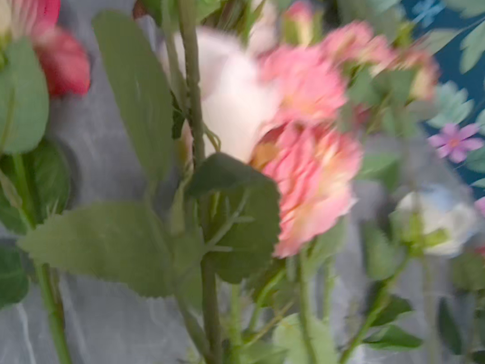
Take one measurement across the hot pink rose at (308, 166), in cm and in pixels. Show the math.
Physical size: about 5.9 cm
Edge pixels: (297, 122), (325, 231)
Size in the image = sqrt((325 - 297)^2 + (231 - 122)^2) = 113 px
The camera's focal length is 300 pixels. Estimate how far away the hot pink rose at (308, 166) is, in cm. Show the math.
Distance = focal length * physical size / size in the image = 300 * 5.9 / 113 = 15.7 cm
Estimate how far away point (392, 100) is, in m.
0.296
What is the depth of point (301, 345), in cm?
20.7
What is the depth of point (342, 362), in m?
0.237
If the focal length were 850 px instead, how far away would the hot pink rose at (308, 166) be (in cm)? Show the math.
Distance = focal length * physical size / size in the image = 850 * 5.9 / 113 = 44.4 cm
